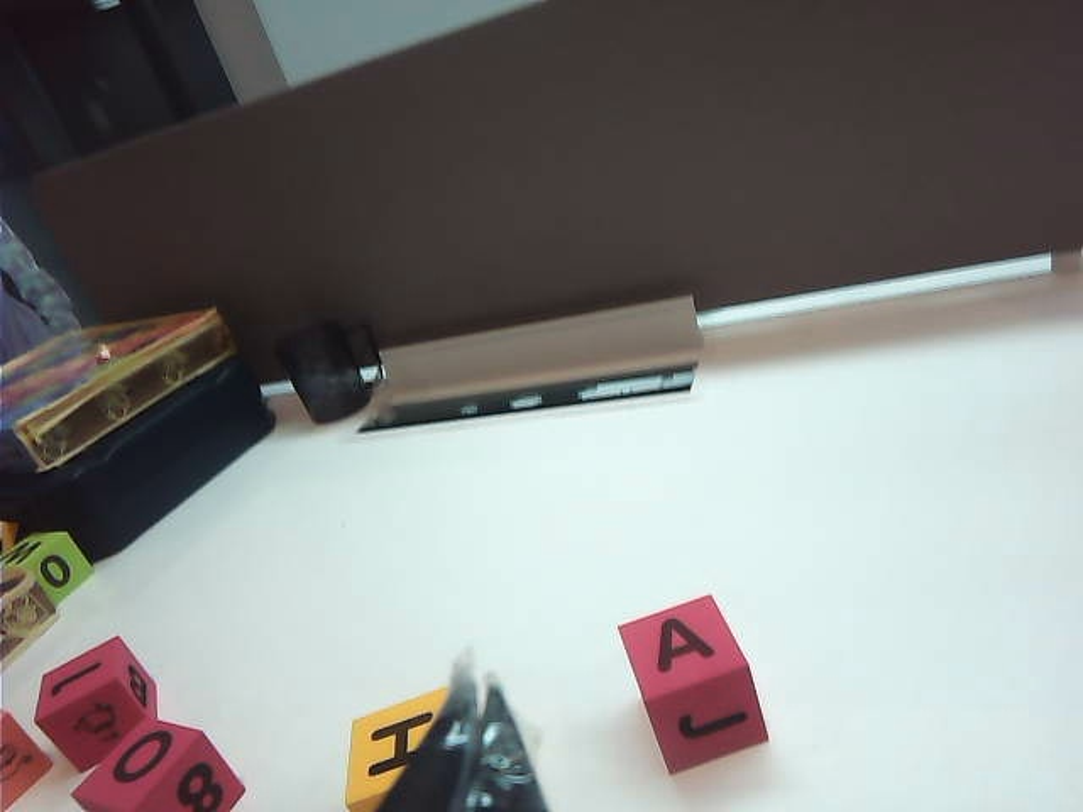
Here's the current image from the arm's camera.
From what you can see, is the red block at (689, 667) too wide to fit between fingers opened to 2 cm? Format: JSON Answer: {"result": true}
If someone slid the green block at (51, 557) over to the orange block at (24, 762), would it travel up or down in the frame? Format: JSON Answer: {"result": "down"}
For the H-topped yellow block at (384, 736) to end up at the red block at (689, 667), does it shift right or left? Format: JSON Answer: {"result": "right"}
The spot occupied by the H-topped yellow block at (384, 736) is where the green block at (51, 557) needs to end up; what move in the camera's left/right, up/down and forward/back directions gets it there? Report lengths in cm. Positive means right and down and forward. Format: JSON Answer: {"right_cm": 37.4, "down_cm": 1.9, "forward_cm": -33.3}
